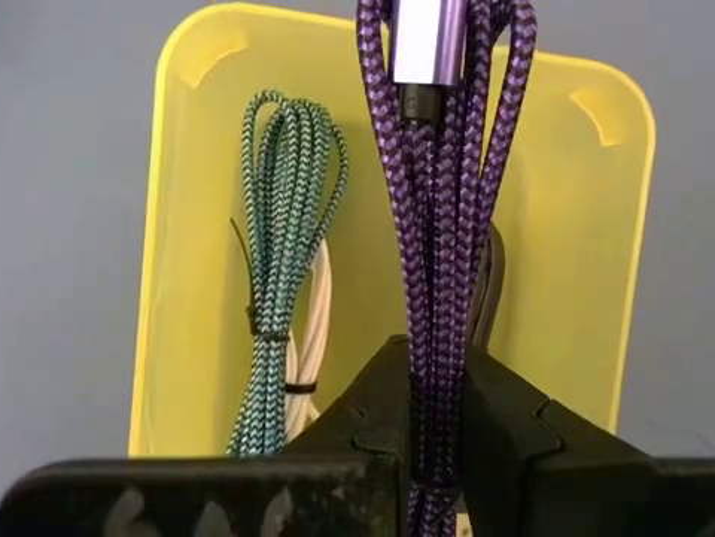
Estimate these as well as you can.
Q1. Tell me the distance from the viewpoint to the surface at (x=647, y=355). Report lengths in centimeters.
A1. 20.5

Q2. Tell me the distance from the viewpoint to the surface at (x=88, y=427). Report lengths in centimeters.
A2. 19.3

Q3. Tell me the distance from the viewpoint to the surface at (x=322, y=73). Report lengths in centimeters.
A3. 15.3

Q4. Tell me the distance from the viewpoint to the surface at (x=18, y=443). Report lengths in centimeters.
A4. 19.2

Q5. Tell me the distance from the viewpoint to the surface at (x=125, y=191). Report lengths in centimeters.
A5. 18.7

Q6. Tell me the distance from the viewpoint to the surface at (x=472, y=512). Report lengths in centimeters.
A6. 8.5

